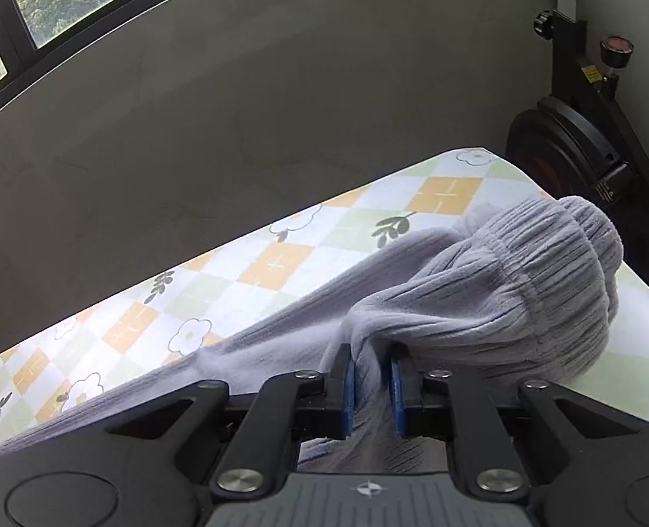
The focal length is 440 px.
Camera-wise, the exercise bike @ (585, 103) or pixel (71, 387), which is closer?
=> pixel (71, 387)
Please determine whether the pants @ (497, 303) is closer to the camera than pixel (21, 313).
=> yes
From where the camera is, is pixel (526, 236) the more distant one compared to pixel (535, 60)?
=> no
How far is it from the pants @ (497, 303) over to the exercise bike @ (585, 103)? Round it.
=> roughly 0.68 m
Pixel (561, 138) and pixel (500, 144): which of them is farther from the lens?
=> pixel (500, 144)
